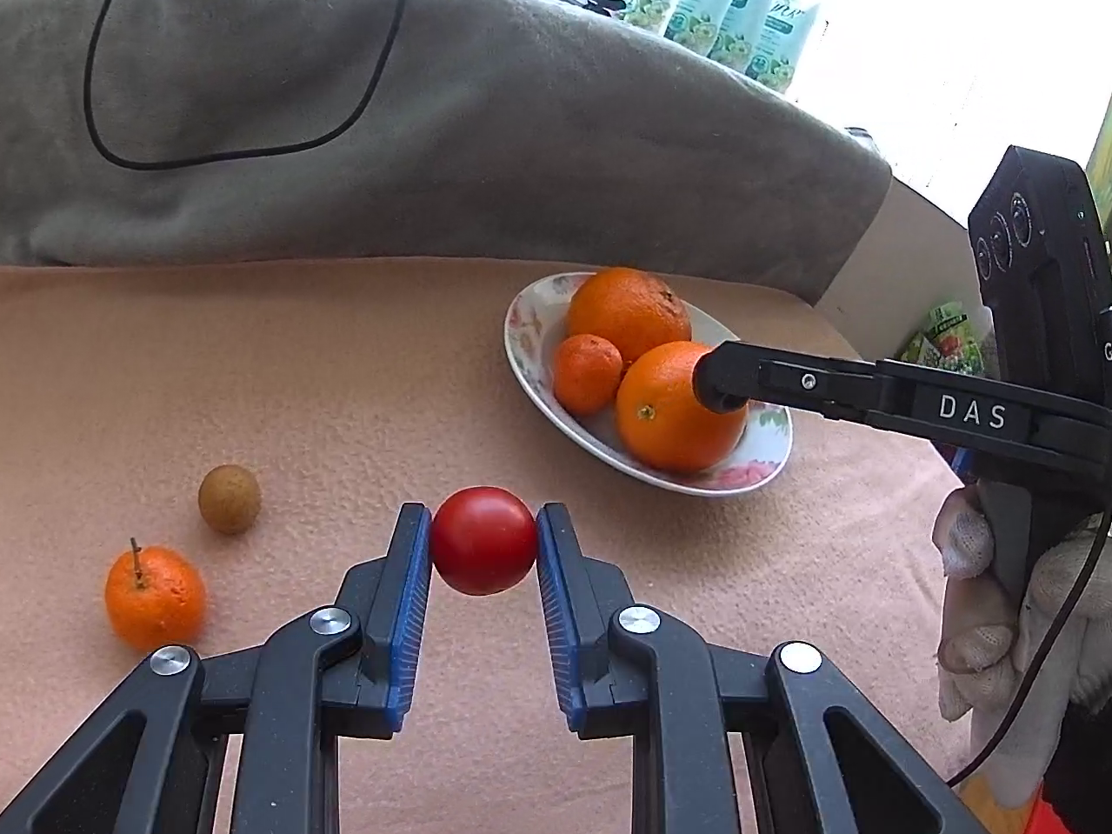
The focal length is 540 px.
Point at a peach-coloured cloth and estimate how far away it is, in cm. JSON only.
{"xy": [275, 355], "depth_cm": 26.1}
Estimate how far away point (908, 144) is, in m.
1.338
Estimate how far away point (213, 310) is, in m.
0.272
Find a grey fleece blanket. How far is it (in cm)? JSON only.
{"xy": [526, 127], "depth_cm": 28.3}
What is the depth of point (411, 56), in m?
0.246
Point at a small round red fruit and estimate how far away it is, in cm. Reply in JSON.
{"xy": [482, 543], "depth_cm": 10.9}
